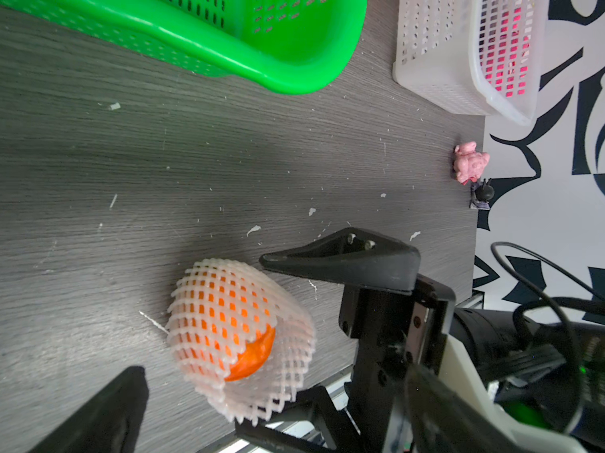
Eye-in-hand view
The range from the camera to the small pink toy @ (471, 162) is 464 mm.
The small pink toy @ (471, 162) measures 64 mm across.
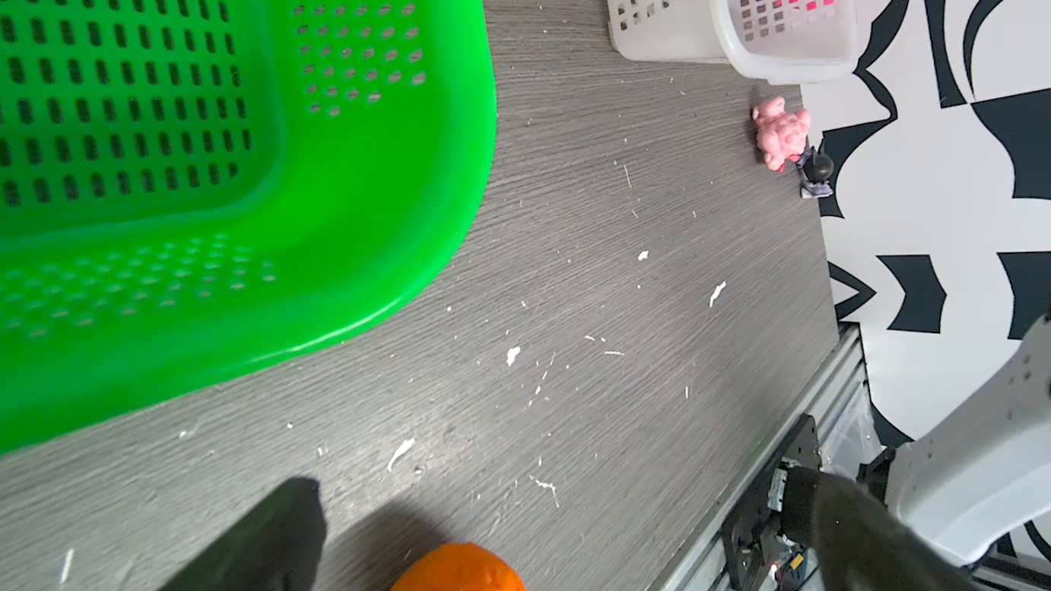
The range from the camera to the small pink toy @ (782, 137) is 507 mm.
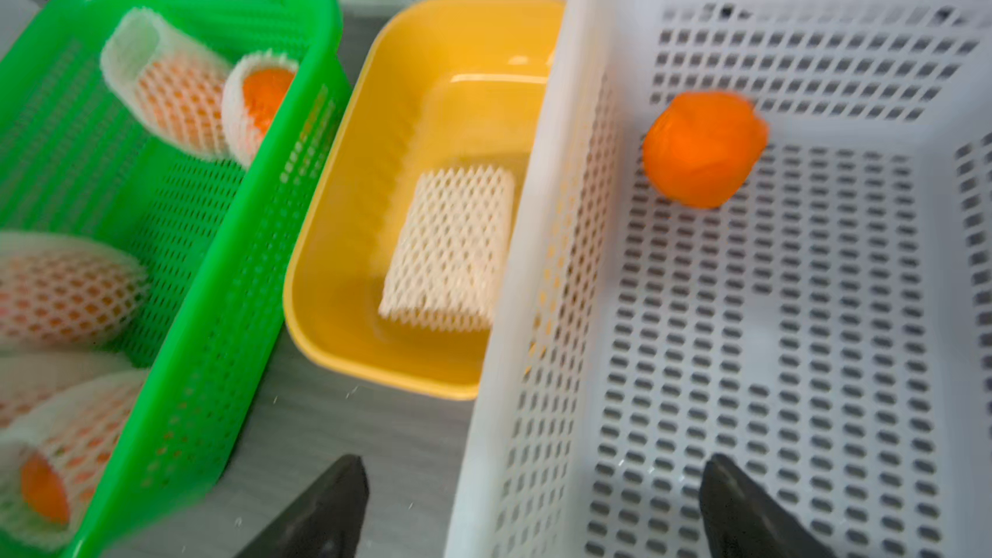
The range from the camera to the white perforated basket @ (865, 329) is 230 mm.
